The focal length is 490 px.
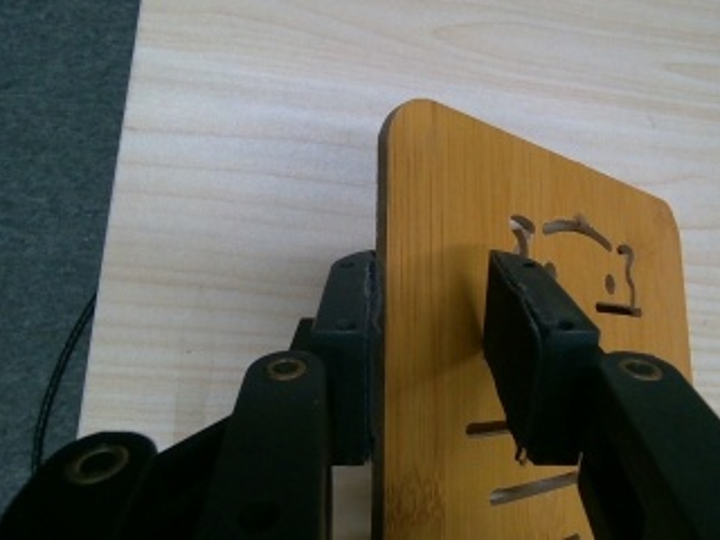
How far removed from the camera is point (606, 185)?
0.531 feet

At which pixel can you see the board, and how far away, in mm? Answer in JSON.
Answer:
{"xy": [455, 280], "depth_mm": 106}

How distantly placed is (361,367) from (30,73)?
98.0cm

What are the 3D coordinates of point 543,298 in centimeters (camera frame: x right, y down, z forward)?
(3.2, 0.5, 8.3)

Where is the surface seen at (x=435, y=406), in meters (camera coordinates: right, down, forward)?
(0.015, 0.026, 0.094)

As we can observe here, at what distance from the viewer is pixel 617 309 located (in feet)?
0.504

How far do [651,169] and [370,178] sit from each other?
11.3 centimetres

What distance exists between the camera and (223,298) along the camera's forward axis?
15.8 centimetres

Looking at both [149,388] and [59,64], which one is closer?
[149,388]

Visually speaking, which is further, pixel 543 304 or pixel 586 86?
pixel 586 86

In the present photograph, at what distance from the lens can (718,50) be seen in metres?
0.201

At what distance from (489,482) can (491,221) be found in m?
0.061

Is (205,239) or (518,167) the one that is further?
(205,239)

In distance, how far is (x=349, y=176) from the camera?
17.0 centimetres

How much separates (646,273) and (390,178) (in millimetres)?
117

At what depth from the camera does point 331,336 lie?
0.253 ft

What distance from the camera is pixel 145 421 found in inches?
5.87

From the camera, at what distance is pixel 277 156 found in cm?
16.8
